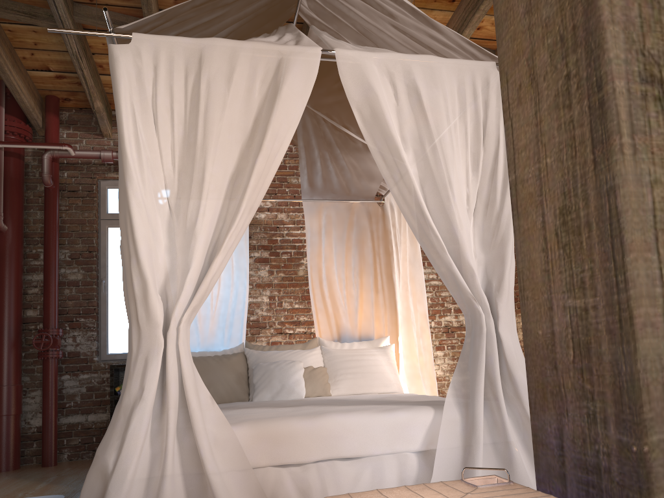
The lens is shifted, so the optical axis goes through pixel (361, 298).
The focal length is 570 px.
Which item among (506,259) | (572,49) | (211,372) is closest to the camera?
(572,49)

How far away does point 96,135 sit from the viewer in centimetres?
563

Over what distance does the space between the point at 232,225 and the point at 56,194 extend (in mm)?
3790

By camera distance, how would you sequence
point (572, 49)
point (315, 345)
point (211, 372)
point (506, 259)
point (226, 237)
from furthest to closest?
point (315, 345) → point (211, 372) → point (506, 259) → point (226, 237) → point (572, 49)

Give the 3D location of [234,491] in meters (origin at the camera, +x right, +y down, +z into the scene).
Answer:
(-0.48, 0.73, 2.17)

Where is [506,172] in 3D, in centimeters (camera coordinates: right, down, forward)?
(67, -58, 262)

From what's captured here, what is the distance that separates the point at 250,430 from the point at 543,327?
170 centimetres

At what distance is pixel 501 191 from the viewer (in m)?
2.63

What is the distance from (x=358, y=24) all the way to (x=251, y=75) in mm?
900

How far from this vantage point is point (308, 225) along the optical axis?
4.71 metres

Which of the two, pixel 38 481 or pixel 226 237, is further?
pixel 38 481

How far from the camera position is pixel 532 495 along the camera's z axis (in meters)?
0.85

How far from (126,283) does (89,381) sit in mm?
3521

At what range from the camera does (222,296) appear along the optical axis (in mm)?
4427

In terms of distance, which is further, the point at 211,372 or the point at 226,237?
the point at 211,372

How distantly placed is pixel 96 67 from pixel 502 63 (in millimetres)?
4942

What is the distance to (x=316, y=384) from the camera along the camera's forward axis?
4.12 m

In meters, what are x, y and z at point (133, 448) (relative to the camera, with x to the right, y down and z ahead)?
(-0.82, 0.54, 2.08)

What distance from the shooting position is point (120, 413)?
2139 mm

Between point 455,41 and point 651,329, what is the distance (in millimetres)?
2417

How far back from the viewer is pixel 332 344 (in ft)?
15.1

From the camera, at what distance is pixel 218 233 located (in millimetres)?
2392

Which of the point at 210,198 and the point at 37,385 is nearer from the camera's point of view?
the point at 210,198
